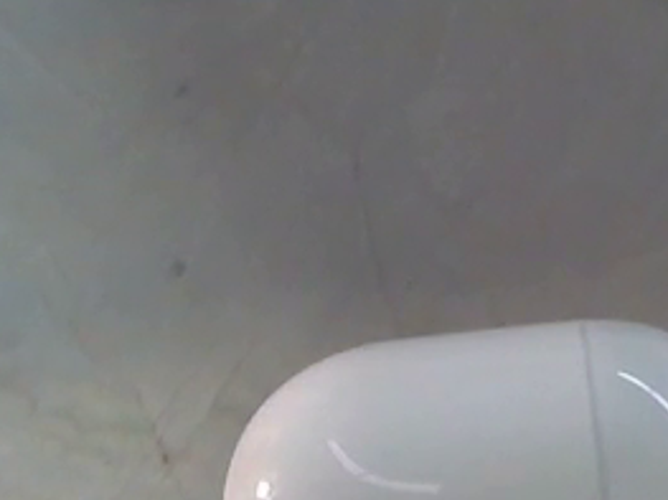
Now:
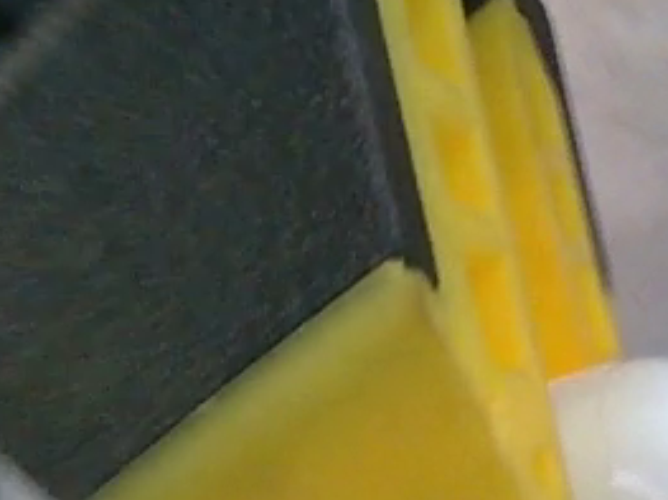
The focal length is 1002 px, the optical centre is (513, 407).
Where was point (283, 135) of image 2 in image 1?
moved
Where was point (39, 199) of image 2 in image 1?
moved
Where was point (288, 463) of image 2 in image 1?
out of view
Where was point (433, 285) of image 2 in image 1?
moved
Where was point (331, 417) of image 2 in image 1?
out of view
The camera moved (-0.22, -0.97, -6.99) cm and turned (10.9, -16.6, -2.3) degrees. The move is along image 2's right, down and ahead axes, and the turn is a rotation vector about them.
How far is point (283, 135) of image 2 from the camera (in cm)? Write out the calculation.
Same point in image 1: it moved, so can't triangulate
Depth ≈ 6.8 cm
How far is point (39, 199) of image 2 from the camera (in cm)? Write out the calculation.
Same point in image 1: it moved, so can't triangulate
Depth ≈ 7.4 cm
